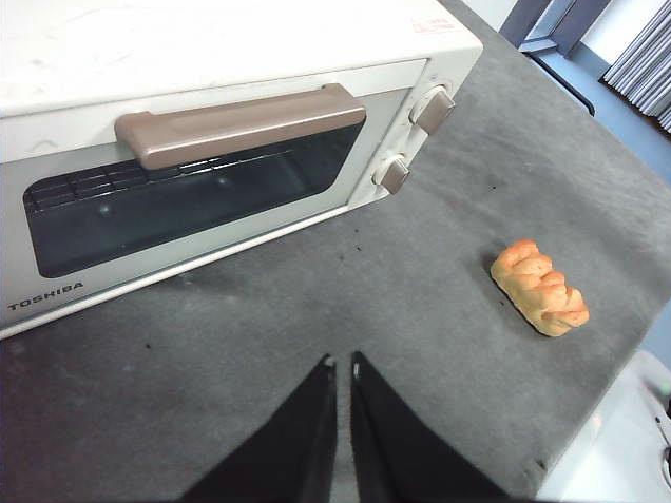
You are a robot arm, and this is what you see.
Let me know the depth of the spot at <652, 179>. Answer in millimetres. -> about 803 millimetres
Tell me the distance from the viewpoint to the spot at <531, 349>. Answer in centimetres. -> about 48.5 centimetres
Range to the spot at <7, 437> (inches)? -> about 11.5 inches
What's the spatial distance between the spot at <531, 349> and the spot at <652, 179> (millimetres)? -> about 513 millimetres
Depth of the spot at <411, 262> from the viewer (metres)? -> about 0.497 metres
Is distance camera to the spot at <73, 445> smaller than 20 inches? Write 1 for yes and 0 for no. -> 1
